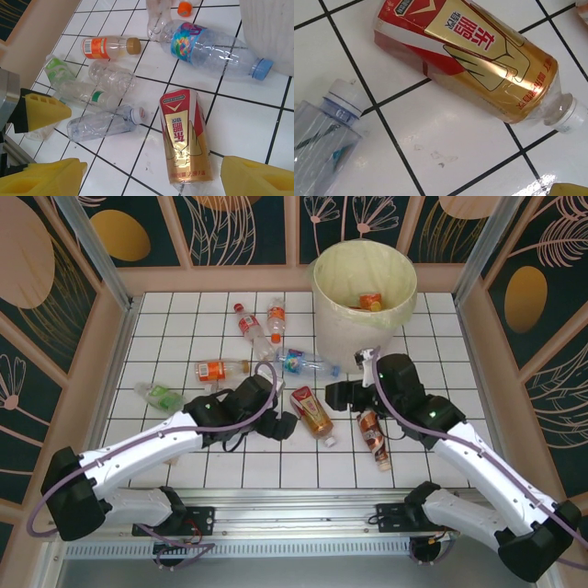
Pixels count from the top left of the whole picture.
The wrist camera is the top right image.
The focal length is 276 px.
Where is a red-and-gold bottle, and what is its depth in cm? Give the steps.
Pixel: (473, 53)
Edges: (457, 94), (505, 24)
Span in pixels = √((505 - 457)² + (94 - 24)²) = 85 px
Real span ≈ 6.6 cm
Distance = focal length × real span / span in pixels = 276 × 6.6 / 85 = 21.4 cm
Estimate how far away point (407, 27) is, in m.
0.198
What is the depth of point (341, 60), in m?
0.252
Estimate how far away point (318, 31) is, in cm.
25.5
